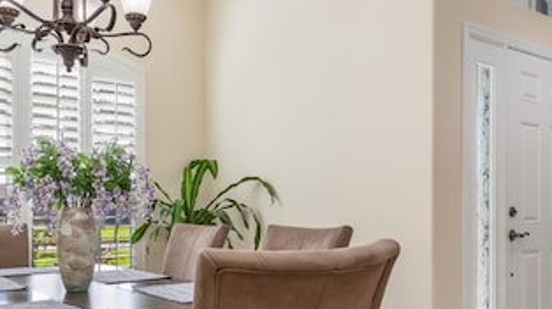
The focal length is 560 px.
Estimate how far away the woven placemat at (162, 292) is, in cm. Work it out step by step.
Edges: (136, 290), (194, 290)
Real span ≈ 23.8 cm
Span in pixels = 194 - 136 = 58 px
Distance from the camera = focal length * real span / span in pixels = 560 * 23.8 / 58 = 229.8 cm
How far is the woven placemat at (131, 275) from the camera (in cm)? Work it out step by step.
Edges: (94, 276), (168, 276)
Real span ≈ 36.4 cm
Span in pixels = 168 - 94 = 74 px
Distance from the camera = focal length * real span / span in pixels = 560 * 36.4 / 74 = 275.5 cm
